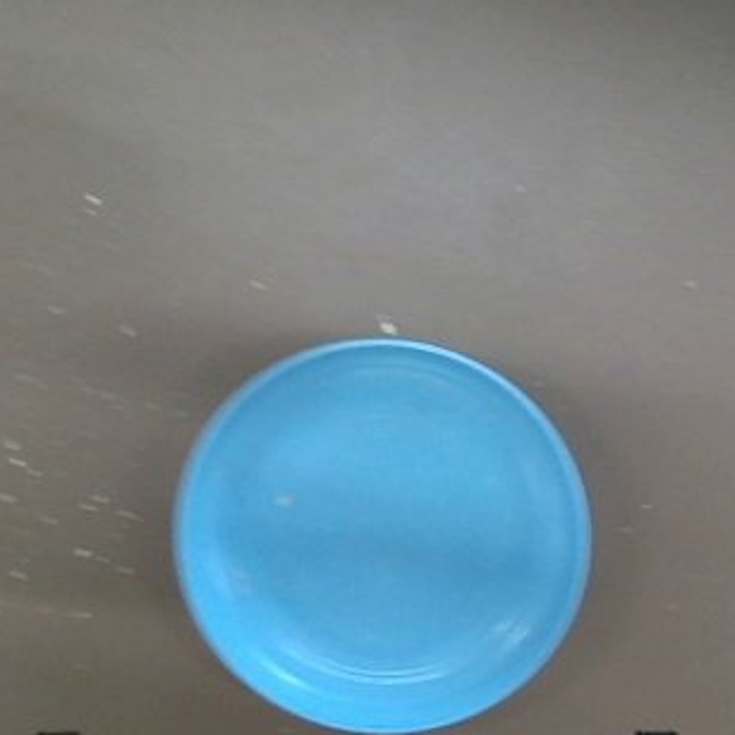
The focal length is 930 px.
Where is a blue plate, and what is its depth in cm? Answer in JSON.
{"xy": [381, 532], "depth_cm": 46.8}
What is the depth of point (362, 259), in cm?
45.4
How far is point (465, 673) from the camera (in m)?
0.473
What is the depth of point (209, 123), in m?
0.443
